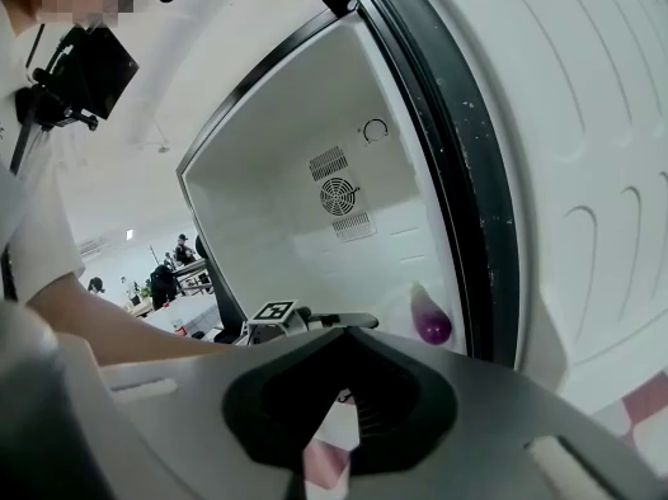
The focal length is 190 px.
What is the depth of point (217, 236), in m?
0.345
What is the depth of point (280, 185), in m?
0.472
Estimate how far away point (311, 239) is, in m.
0.494
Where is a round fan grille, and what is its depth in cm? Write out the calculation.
Position in the image: (338, 196)
Opposite edges: (338, 178), (338, 215)
Apparent size = 215 - 178 = 37 px
Real size ≈ 8.3 cm
Depth = focal length * real size / apparent size = 190 * 8.3 / 37 = 42.6 cm
